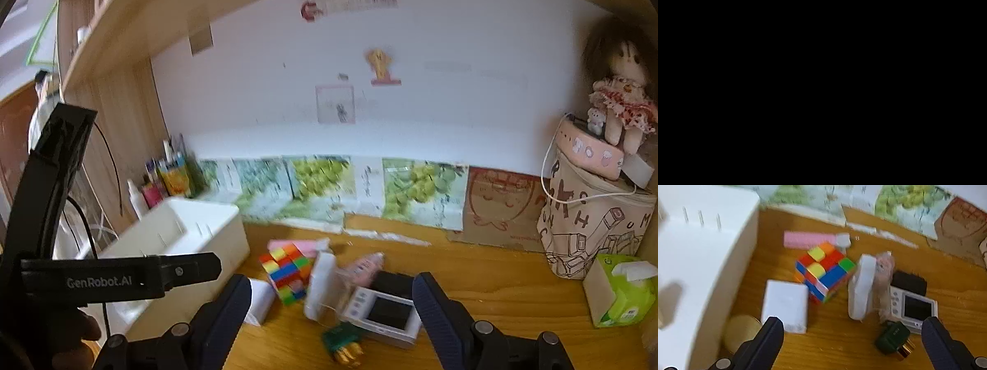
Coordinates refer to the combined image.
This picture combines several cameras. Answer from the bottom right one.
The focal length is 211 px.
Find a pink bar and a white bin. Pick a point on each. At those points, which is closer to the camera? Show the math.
Pink bar: at (805, 239), depth ~ 32.0 cm
White bin: at (678, 248), depth ~ 25.8 cm
Comparison: 25.8 < 32.0
Closer: white bin
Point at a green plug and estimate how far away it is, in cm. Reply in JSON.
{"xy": [893, 338], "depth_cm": 24.6}
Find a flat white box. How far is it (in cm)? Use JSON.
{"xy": [785, 306], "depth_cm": 23.8}
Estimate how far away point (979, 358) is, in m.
0.071
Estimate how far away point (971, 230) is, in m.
0.489
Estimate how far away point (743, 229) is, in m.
0.217
